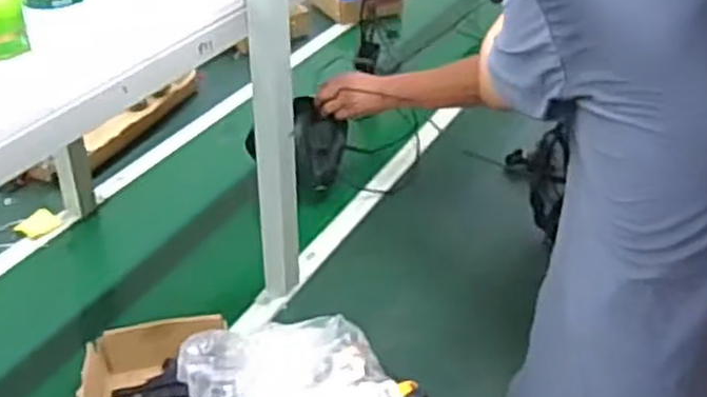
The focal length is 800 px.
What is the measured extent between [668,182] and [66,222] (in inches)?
42.84

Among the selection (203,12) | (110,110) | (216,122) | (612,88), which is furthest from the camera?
(216,122)

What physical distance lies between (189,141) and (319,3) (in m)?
0.775

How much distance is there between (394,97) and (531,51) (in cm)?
70.3

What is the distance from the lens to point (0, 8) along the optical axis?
2.660 ft

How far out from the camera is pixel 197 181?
1721 millimetres

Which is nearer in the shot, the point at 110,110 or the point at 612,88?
the point at 612,88

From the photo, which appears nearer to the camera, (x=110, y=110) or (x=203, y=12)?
(x=110, y=110)

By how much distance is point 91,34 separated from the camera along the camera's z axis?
1074mm

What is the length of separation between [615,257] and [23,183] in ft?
3.880

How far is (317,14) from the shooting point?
2.331 metres

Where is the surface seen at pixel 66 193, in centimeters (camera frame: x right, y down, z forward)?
(-51.8, -1.4, 145.6)

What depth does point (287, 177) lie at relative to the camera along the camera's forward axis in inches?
46.47

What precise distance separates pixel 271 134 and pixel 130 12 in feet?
0.828

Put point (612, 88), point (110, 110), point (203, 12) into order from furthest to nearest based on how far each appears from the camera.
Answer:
1. point (203, 12)
2. point (110, 110)
3. point (612, 88)

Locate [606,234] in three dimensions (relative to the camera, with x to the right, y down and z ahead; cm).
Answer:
(25.1, 3.3, 78.9)

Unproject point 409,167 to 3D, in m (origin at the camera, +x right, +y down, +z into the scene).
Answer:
(0.112, -0.066, 1.589)

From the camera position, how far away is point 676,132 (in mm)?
712

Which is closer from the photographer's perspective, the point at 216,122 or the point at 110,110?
the point at 110,110

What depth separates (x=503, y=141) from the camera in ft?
5.445

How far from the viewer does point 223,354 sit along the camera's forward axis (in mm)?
1026

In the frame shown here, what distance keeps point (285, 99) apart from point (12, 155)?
419 mm

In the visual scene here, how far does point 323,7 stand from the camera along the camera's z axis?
7.412 feet
